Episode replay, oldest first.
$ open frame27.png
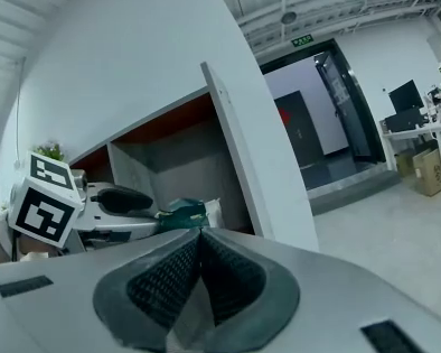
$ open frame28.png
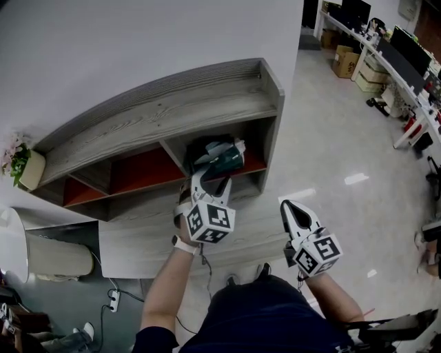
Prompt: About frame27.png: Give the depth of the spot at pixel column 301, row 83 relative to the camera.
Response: About 3.15 metres

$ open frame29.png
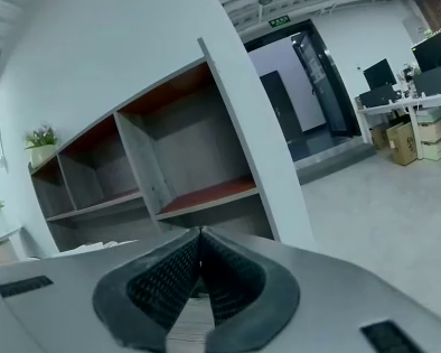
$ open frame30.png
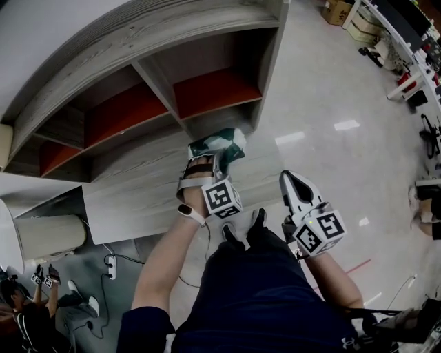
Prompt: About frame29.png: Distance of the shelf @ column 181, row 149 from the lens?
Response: About 0.47 metres

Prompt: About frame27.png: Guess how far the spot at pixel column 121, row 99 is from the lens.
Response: About 0.45 metres

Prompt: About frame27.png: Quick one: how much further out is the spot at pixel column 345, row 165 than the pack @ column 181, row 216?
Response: About 2.75 metres

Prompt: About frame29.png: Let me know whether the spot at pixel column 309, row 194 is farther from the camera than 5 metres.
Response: No

